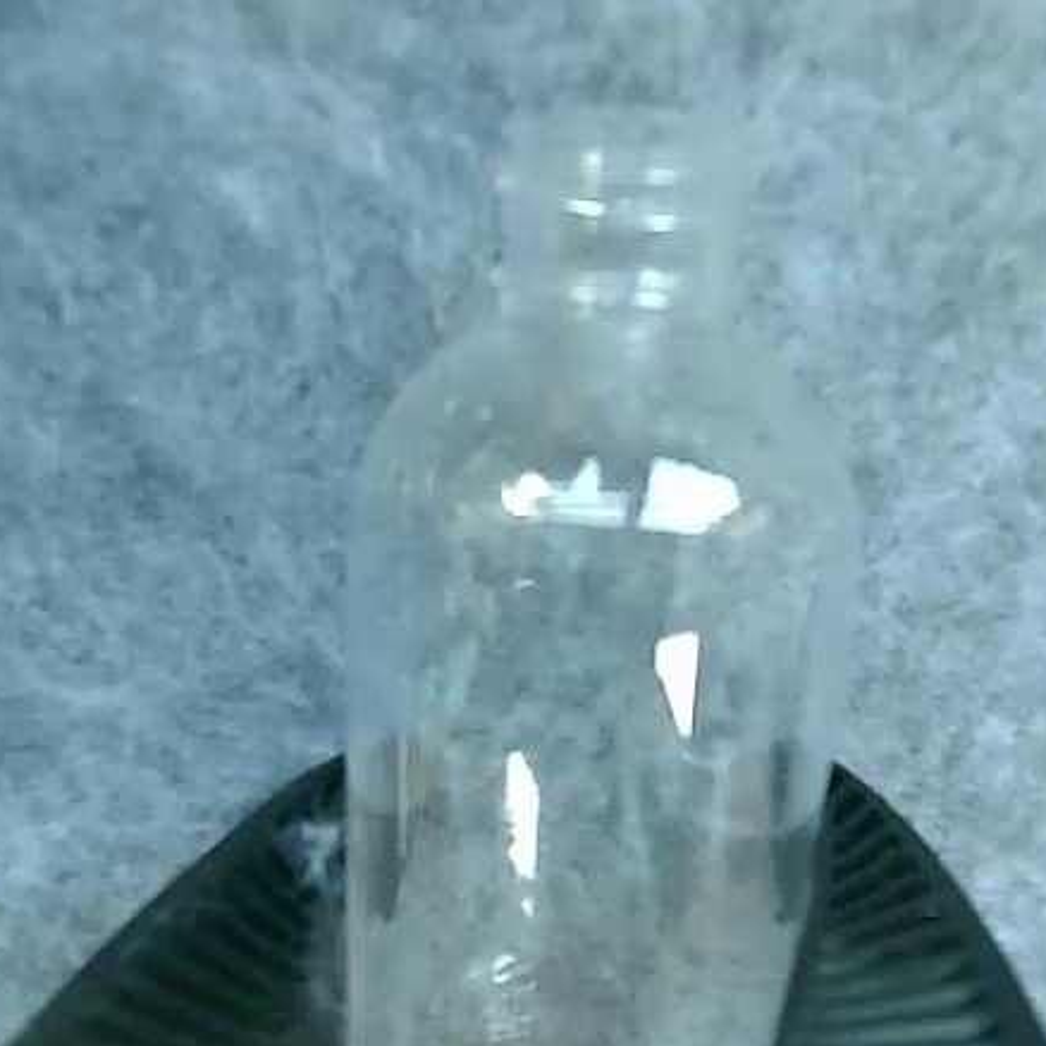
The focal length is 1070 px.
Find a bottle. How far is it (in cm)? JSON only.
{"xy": [605, 550], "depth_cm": 10.2}
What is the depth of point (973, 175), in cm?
10.1
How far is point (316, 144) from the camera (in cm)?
9.7
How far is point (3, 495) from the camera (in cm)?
10.5
